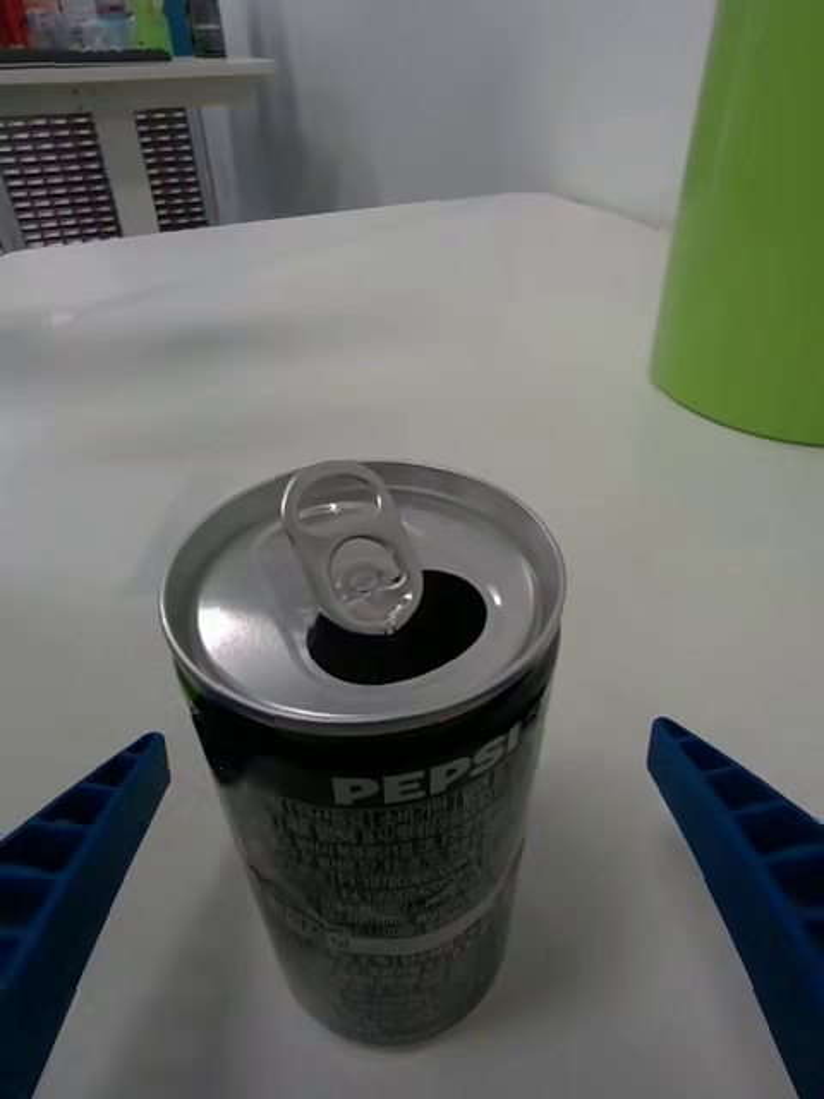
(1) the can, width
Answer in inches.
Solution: Edge to edge, the can spans 1.8 in.
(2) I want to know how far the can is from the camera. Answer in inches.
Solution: The can is at a depth of 3.2 in.
